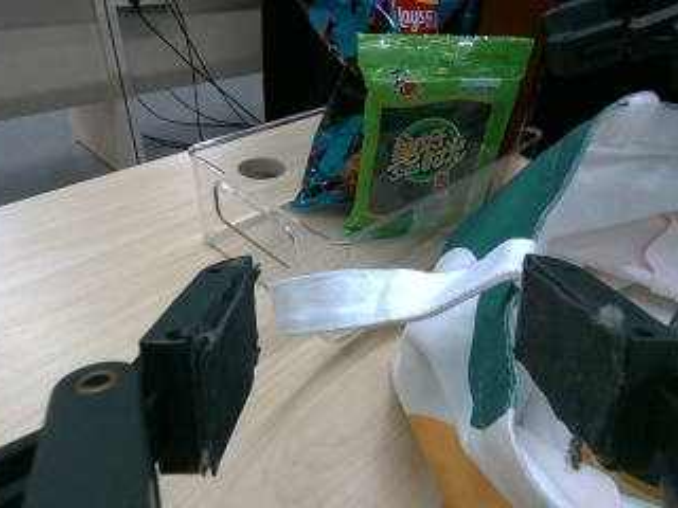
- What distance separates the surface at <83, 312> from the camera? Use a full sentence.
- The distance from the camera to the surface at <83, 312> is 30.0cm.
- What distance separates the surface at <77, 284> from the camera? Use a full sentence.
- The distance from the camera to the surface at <77, 284> is 32.1cm.
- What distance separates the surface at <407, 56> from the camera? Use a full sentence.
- The distance from the camera to the surface at <407, 56> is 28.9cm.
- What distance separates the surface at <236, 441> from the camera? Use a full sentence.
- The distance from the camera to the surface at <236, 441> is 23.4cm.
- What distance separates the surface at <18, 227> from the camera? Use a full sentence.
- The distance from the camera to the surface at <18, 227> is 36.9cm.
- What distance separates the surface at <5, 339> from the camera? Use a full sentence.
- The distance from the camera to the surface at <5, 339> is 27.8cm.
